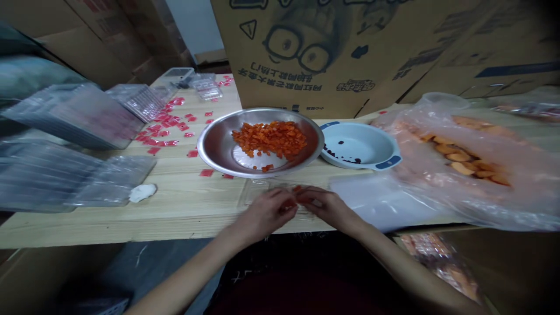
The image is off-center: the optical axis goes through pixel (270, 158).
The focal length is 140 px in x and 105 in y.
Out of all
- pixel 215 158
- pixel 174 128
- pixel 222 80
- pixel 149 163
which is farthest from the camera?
pixel 222 80

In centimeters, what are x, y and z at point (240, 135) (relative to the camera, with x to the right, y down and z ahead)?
(-11.4, -11.4, 52.1)

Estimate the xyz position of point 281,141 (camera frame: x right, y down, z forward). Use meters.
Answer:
(0.039, -0.079, 0.485)

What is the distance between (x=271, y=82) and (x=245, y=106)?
148 millimetres

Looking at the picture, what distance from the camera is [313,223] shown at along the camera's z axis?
0.343 metres

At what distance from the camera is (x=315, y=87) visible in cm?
45.9

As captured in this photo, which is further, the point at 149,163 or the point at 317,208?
the point at 149,163

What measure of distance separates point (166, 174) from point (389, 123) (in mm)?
753

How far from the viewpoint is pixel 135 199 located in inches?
15.37

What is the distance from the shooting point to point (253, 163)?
1.532 feet

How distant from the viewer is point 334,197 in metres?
0.279

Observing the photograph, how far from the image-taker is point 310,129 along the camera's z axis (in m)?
0.443

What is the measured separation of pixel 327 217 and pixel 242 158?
1.095ft

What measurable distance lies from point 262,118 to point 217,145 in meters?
0.214

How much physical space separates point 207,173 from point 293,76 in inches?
19.01

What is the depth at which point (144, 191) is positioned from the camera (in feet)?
1.308

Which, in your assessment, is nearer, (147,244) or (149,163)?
(149,163)

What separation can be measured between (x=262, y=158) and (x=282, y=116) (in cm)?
22.0

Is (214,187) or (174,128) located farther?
(174,128)

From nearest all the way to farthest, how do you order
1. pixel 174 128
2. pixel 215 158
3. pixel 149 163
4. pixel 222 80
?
pixel 215 158 < pixel 149 163 < pixel 174 128 < pixel 222 80

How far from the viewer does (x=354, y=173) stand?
42.9 cm

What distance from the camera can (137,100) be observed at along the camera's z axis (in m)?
0.583

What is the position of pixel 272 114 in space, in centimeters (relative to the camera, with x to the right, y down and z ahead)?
(0.8, -20.9, 49.7)
